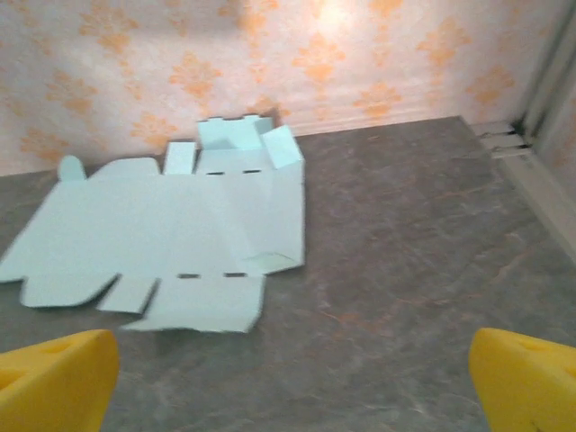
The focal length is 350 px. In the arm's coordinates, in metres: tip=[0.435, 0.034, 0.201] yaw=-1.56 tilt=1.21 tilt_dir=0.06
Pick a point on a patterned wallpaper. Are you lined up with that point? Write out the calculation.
Patterned wallpaper: pixel (106, 78)
Going straight down, the gripper lands: below the image
Error right in the image ~ -0.218 m
Error up in the image ~ 0.339 m
Image right, in the arm's axes = (cos(yaw), sin(yaw)) = (cos(-1.56), sin(-1.56)) = (0.011, -1.000)
Image up, in the arm's axes = (-sin(yaw), cos(yaw)) = (1.000, 0.011)
Move = error right * image right + error up * image up = -0.218 * (0.011, -1.000) + 0.339 * (1.000, 0.011) = (0.337, 0.222) m
New position = tip + move = (0.435, 0.034) + (0.337, 0.222) = (0.772, 0.256) m
Distance to move = sqrt(0.337**2 + 0.222**2) = 0.404 m
Lined up (within 0.02 m)? 0.404 >= 0.02, so no
